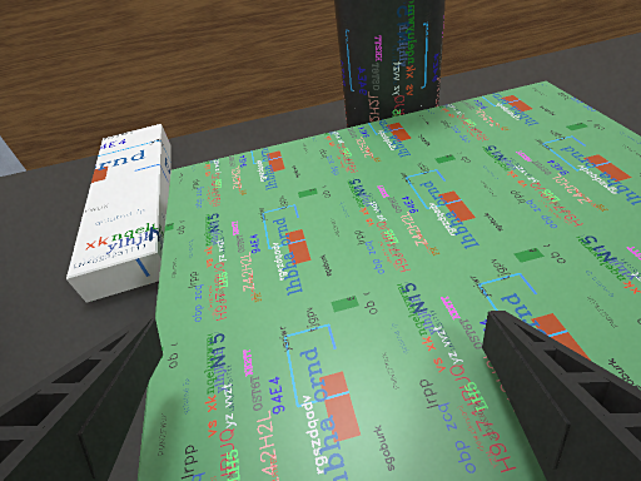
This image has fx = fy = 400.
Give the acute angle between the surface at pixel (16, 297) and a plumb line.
Approximately 90 deg

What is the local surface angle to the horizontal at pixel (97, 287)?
Approximately 90 deg

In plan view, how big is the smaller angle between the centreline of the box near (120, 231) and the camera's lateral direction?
Approximately 74 deg

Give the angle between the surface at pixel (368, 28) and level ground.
Approximately 90 deg

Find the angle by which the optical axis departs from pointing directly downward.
Approximately 47 deg

